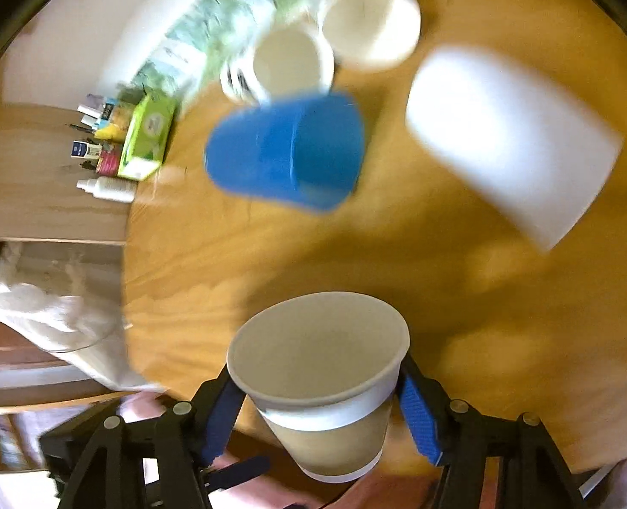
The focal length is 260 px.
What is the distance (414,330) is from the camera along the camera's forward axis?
0.132 m

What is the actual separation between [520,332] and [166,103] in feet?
1.594

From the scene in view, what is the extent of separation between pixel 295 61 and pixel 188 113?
0.260 m

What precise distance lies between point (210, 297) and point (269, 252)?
0.088 metres

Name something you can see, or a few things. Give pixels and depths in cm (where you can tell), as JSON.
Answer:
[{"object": "wooden shelf", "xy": [39, 177]}, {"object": "blue plastic cup", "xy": [284, 151], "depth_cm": 12.3}, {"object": "green box", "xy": [147, 134], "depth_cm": 30.0}, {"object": "paper cup", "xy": [321, 381]}, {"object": "white cup", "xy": [509, 138]}]

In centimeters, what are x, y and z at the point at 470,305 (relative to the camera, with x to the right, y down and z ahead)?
(8.1, 2.4, 11.7)

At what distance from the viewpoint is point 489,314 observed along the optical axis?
11.0 centimetres

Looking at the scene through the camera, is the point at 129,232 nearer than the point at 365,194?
No

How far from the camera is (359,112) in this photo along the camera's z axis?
0.526ft

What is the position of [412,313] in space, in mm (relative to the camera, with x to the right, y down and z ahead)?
(54, 31, 134)

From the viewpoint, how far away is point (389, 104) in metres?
0.149

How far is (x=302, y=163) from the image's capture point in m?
0.126

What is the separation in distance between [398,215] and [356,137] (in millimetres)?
54

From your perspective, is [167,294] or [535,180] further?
[167,294]

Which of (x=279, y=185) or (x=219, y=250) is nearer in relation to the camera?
(x=279, y=185)

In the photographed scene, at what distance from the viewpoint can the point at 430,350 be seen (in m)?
0.125

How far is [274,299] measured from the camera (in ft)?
0.623

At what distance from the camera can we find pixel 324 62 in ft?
0.504
